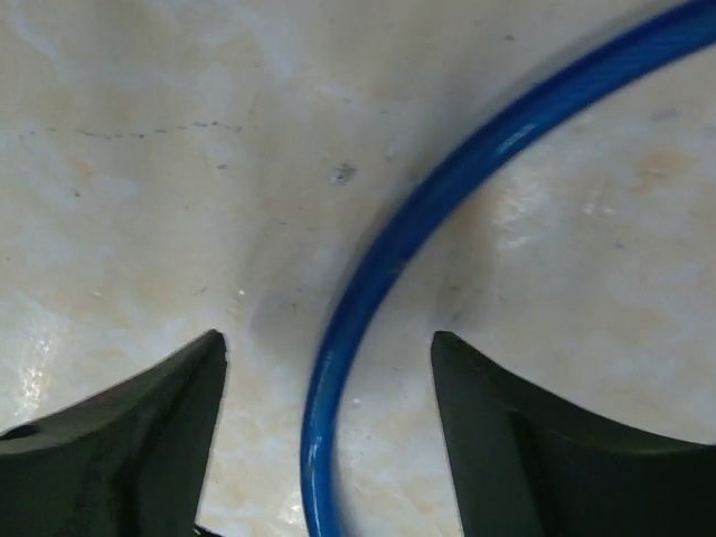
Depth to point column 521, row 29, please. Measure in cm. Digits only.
12.1
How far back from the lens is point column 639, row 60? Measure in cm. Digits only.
12.0
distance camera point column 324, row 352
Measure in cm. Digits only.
16.2
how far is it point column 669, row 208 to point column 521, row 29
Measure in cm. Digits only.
6.5
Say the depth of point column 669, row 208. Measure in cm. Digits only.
13.6
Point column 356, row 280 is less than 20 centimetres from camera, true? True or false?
True.
